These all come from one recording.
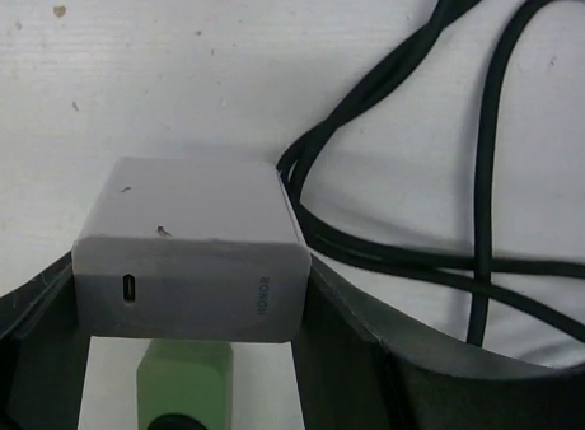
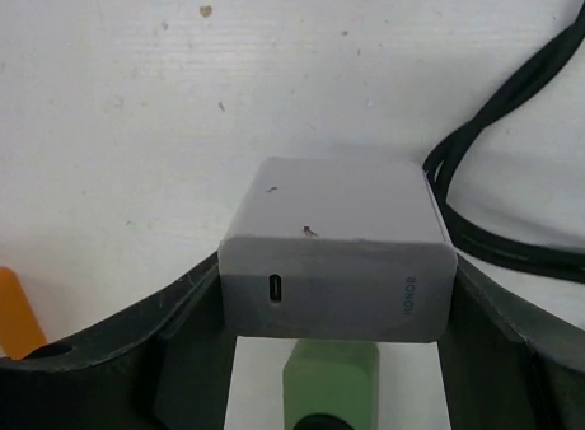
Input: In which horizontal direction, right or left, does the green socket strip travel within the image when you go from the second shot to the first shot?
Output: left
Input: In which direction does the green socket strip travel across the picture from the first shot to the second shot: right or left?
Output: right
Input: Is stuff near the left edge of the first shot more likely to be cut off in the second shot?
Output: no
